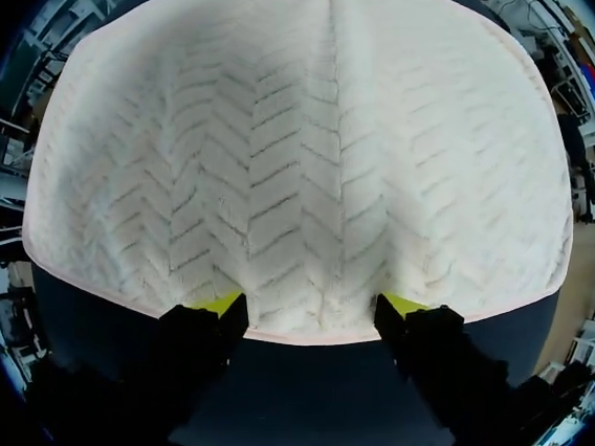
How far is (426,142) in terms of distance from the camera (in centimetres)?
10.9

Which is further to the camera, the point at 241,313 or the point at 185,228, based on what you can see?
the point at 185,228

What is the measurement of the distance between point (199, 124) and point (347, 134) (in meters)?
0.089

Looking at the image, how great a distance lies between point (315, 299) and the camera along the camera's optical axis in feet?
0.353

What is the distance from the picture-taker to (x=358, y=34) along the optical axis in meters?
0.115

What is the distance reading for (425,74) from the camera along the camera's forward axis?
0.364ft

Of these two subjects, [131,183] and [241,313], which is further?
[131,183]

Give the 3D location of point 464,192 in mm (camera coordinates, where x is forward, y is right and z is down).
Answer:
(106, 102, -19)

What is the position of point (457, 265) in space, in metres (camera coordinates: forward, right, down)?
(0.104, 0.094, 0.026)

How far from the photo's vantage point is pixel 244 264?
0.362 feet

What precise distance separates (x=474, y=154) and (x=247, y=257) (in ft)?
0.509

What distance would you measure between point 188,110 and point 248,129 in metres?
0.050

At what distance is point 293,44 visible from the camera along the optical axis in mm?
119

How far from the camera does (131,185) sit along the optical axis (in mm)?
118

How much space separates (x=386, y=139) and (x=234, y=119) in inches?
3.47

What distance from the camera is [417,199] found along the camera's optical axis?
10.7cm

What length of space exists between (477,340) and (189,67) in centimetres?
29.7

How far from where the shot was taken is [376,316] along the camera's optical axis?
0.101 metres

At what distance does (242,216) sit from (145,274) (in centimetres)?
7.8

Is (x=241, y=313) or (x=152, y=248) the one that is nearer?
(x=241, y=313)

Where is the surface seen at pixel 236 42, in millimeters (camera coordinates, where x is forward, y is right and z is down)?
(122, -50, -137)
